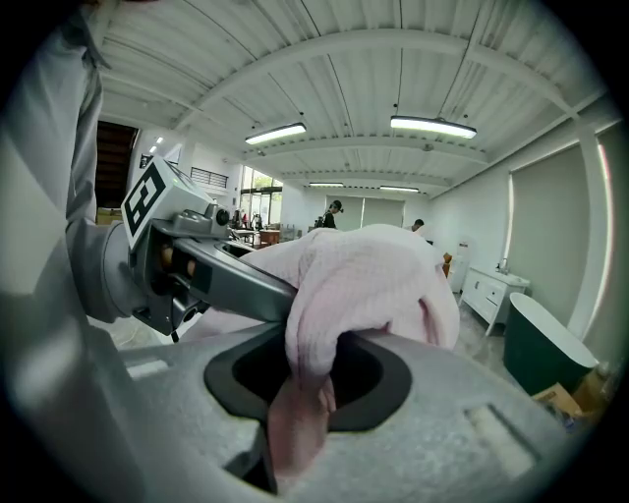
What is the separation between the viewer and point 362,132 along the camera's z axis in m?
2.032

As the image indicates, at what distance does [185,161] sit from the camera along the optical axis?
1963 millimetres

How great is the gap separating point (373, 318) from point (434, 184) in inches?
185.30

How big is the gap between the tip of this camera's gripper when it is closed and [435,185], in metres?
4.720

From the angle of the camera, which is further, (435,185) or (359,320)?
(435,185)

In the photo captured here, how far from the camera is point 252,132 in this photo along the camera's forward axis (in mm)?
2227

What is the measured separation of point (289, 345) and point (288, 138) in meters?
3.287

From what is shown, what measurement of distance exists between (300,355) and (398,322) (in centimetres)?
5.4

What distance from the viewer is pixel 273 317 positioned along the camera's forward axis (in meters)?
0.076

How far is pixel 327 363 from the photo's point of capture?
66 millimetres

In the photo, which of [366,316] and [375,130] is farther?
[375,130]

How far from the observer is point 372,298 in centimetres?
6.8

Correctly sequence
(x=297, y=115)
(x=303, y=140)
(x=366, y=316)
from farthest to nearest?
(x=303, y=140)
(x=297, y=115)
(x=366, y=316)

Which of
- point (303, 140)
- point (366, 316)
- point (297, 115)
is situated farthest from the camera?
point (303, 140)

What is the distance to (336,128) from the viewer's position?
202.7cm

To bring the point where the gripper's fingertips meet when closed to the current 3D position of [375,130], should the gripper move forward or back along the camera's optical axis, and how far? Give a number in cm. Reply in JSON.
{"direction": "forward", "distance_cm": 179.3}

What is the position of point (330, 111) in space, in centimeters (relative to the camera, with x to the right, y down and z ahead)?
(27.0, -195.7, 164.3)

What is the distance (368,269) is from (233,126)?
10.541 ft

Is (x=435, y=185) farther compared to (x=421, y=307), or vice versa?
(x=435, y=185)

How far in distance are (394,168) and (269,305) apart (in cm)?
428.5

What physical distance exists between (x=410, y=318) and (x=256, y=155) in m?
3.905

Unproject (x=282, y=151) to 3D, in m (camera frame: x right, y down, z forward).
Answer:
(-0.603, -2.045, 2.740)

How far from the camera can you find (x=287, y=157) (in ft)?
11.076

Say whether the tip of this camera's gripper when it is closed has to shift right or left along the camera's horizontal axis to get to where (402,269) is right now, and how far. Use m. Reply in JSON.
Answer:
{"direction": "right", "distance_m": 0.053}

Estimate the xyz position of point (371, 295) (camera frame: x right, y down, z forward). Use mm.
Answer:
(30, 22, 69)

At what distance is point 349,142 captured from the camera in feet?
7.335

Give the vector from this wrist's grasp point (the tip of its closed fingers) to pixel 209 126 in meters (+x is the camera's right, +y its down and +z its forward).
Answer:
(-1.788, -2.240, 1.752)
